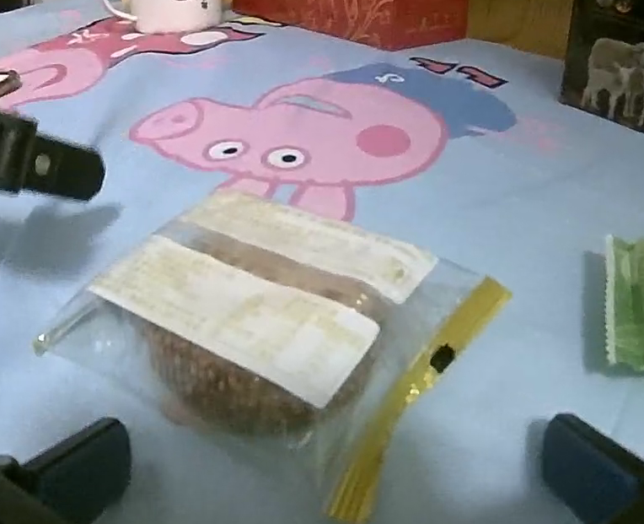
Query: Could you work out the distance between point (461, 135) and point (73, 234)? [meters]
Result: Just about 0.193 m.
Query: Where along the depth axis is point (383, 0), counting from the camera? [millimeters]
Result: It's roughly 450 mm from the lens.
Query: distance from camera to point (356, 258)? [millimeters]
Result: I'd estimate 167 mm.
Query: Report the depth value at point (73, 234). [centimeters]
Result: Close to 23.2 cm.
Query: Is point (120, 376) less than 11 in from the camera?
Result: Yes
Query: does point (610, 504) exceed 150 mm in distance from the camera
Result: No
